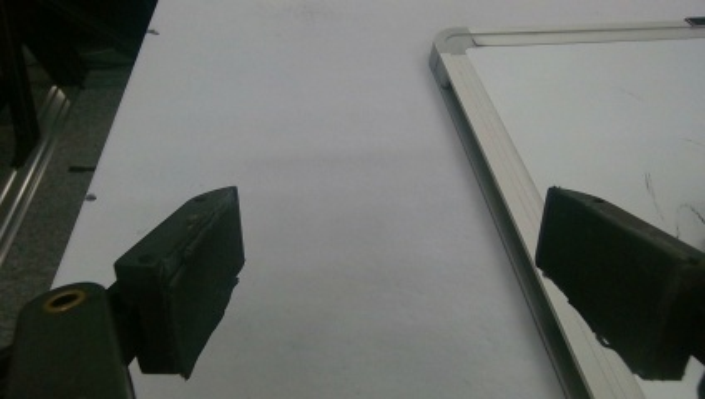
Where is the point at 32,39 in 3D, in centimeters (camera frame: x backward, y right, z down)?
(-100.8, -89.9, -45.2)

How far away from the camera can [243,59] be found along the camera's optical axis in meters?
0.219

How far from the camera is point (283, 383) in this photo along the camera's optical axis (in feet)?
0.391

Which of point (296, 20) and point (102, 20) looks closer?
point (296, 20)

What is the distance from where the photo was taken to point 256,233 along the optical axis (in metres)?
0.151

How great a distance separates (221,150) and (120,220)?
54 mm

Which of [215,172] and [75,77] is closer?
[215,172]

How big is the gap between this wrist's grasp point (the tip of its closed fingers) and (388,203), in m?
0.052

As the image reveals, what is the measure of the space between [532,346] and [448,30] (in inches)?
7.32

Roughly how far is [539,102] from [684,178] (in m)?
0.078

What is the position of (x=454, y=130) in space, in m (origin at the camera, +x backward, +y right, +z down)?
(-0.193, 0.055, -0.037)

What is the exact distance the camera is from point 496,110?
0.186 metres

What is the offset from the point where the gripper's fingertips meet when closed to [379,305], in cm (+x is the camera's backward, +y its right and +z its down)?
(-2.5, 0.0, 3.8)

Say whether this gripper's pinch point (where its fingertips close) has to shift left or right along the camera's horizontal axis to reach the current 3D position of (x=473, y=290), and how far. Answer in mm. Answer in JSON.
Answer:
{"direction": "right", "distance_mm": 37}

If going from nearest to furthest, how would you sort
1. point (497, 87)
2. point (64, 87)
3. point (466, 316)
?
point (466, 316)
point (497, 87)
point (64, 87)

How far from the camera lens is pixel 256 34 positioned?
235 millimetres

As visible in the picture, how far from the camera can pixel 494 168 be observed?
0.541 ft

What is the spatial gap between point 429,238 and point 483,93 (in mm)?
92

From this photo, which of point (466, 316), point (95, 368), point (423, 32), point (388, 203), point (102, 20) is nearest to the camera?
point (95, 368)

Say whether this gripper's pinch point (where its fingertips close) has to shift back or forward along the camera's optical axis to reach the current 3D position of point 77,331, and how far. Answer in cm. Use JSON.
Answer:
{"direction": "back", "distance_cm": 5.7}

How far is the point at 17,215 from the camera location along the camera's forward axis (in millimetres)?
944

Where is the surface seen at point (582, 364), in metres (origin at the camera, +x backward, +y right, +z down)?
(-0.121, 0.078, 0.056)

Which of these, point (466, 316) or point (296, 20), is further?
point (296, 20)

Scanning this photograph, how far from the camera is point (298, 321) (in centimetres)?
13.1

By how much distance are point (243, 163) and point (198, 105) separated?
5.0 centimetres

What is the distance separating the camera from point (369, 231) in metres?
0.154
